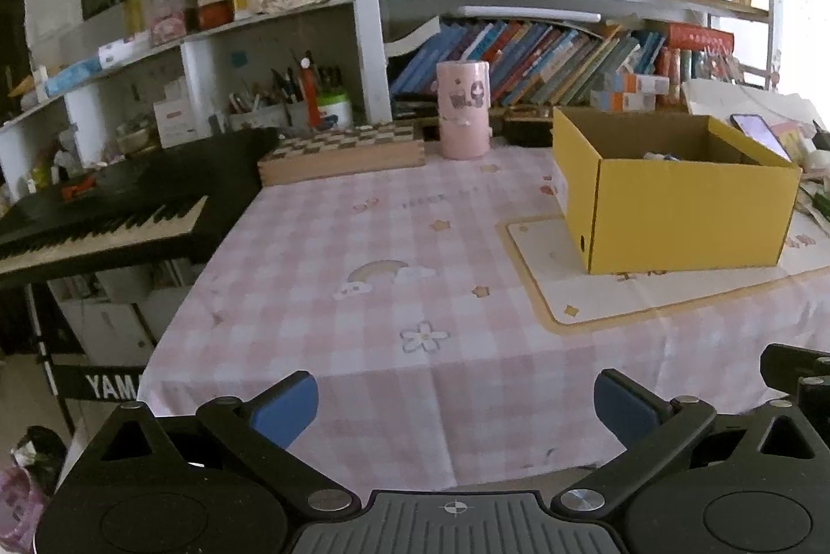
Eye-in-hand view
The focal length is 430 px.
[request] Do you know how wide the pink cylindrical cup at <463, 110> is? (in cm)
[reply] ~8.4 cm.
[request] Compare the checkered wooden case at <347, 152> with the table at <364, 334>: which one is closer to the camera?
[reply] The table.
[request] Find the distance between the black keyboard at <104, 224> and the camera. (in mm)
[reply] ~598 mm.
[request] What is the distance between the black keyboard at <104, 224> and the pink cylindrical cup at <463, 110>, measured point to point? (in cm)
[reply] ~68.9 cm.
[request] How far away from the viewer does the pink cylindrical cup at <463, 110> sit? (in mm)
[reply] ~667 mm.
